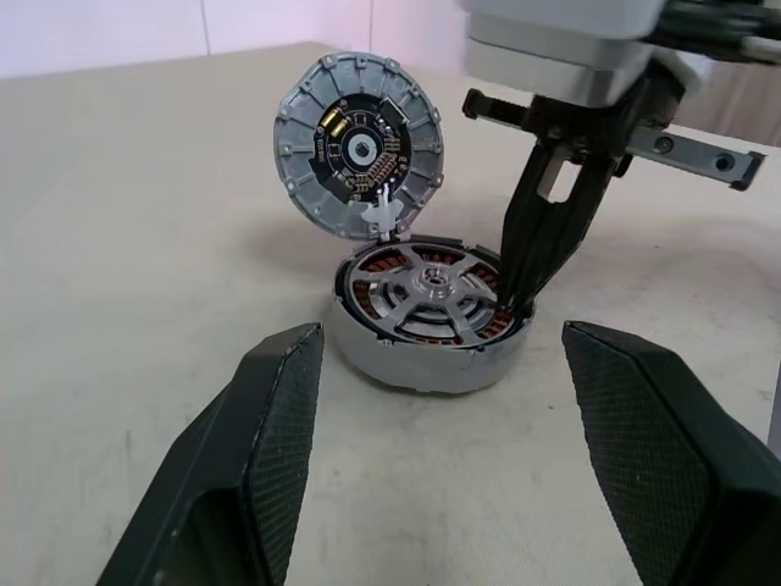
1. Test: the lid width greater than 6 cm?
yes
